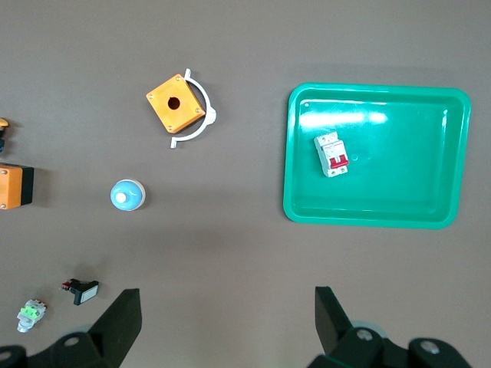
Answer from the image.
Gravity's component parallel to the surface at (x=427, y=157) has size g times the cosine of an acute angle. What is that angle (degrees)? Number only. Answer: 90
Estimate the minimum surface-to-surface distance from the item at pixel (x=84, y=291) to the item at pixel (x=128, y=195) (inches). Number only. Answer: 7.0
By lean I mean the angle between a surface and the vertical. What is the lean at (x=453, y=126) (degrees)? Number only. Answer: 25
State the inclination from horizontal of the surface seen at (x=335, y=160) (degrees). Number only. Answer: 9
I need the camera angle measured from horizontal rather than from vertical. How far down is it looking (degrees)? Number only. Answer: 82
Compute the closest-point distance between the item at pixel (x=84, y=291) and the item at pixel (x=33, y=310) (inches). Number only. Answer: 2.9
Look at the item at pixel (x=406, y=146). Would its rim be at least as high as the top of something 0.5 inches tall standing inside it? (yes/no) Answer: Yes
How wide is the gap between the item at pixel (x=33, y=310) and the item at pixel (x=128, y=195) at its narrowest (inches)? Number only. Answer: 11.3
